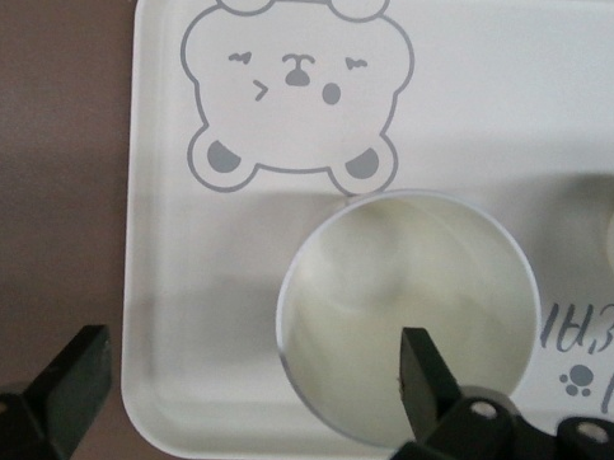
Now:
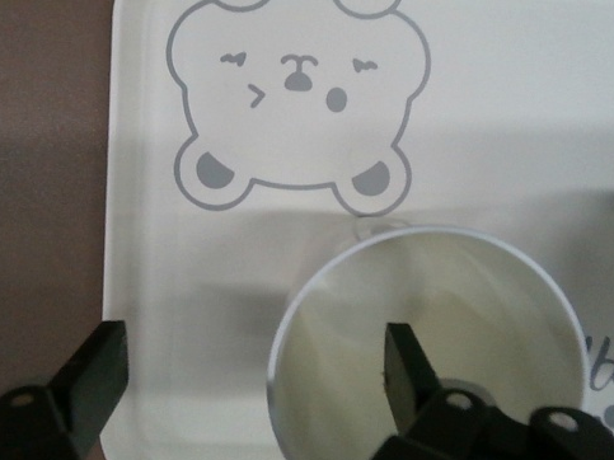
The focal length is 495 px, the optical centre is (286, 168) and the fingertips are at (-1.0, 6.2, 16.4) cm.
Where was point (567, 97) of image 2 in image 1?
[536, 92]
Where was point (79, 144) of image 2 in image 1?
[102, 134]
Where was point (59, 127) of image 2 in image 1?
[84, 119]
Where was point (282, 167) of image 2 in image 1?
[283, 153]
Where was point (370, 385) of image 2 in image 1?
[366, 347]
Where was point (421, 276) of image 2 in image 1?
[407, 250]
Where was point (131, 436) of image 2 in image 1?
[150, 397]
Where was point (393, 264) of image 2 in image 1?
[382, 239]
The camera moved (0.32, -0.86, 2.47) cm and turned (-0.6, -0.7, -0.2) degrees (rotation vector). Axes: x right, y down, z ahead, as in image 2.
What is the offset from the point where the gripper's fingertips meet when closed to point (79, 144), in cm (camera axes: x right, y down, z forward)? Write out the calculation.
In image 1: (102, 134)
Lens distortion: small
With the camera's turn undone = (102, 134) rotated by (0.6, 0.7, 0.2) degrees = (109, 128)
Shift in x = 109 - 79 = 30 px
Pixels from centre = 109 - 286 = -177 px
Depth = (focal length · move right - pixels from centre · move ahead) / shift = (495 · 0.32 - (-177) · 2.47) / 30 = (158.4 - (-437.19)) / 30 = 595.59 / 30 = 19.9 cm
Right of the camera = (x - centre x) · depth / focal length = (79 - 286) · 19.9 / 495 = -8.3 cm
Down from the camera = (y - centre y) · depth / focal length = (144 - 168) · 19.9 / 495 = -1.0 cm
From the fingertips = (right, down, depth) - fingertips = (-8.3, -1.0, 19.9) - (-1.0, 6.2, 16.4) = (-7.3, -7.2, 3.5) cm
Between the fingers? no
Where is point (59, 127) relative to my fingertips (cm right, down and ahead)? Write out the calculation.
In image 1: (84, 119)
Lens distortion: small
With the camera's turn undone = (84, 119) rotated by (0.6, 0.7, 0.2) degrees = (91, 113)
Shift in x = 91 - 59 = 32 px
Pixels from centre = 91 - 286 = -195 px
Depth = (focal length · move right - pixels from centre · move ahead) / shift = (495 · 0.32 - (-195) · 2.47) / 32 = (158.4 - (-481.65)) / 32 = 640.05 / 32 = 20.0 cm
Right of the camera = (x - centre x) · depth / focal length = (59 - 286) · 20.0 / 495 = -9.2 cm
Down from the camera = (y - centre y) · depth / focal length = (127 - 168) · 20.0 / 495 = -1.7 cm
From the fingertips = (right, down, depth) - fingertips = (-9.2, -1.7, 20.0) - (-1.0, 6.2, 16.4) = (-8.2, -7.9, 3.6) cm
Between the fingers? no
